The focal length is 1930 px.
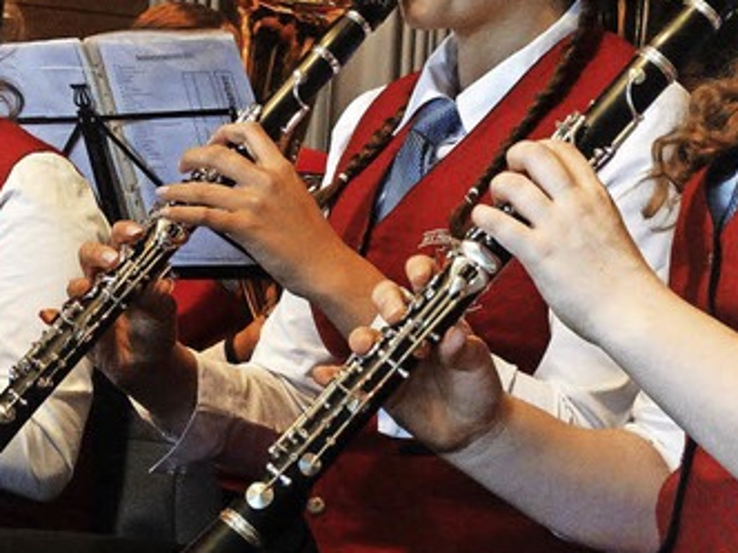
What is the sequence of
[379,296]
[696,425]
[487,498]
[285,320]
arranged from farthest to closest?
[285,320], [487,498], [379,296], [696,425]

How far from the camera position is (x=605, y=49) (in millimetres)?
2290

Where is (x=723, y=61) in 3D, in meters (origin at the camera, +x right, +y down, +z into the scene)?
(0.44, -0.26, 2.35)

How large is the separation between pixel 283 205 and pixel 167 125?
0.62 metres

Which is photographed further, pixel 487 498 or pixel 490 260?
pixel 487 498

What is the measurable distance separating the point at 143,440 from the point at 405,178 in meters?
0.59

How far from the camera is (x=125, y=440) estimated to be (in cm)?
265

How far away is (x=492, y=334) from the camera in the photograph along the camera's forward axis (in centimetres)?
212

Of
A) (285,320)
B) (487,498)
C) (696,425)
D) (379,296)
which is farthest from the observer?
(285,320)

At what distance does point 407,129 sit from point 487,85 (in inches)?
5.1

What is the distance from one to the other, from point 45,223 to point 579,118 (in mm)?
1061

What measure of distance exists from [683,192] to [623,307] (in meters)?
0.37

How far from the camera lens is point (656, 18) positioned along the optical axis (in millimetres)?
3261

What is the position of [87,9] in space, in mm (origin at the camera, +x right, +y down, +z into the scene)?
(-944, -895, 6450)

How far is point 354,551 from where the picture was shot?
2130mm

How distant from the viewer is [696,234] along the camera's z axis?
1.68m

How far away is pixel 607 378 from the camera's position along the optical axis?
2017 mm

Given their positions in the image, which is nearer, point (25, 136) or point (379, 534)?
point (379, 534)

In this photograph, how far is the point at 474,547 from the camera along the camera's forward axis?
2.06 metres

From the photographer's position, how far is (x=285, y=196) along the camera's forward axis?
1.98 meters

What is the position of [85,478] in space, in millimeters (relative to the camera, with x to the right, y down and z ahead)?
(-384, 274, 2637)

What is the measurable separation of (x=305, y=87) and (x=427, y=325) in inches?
25.0
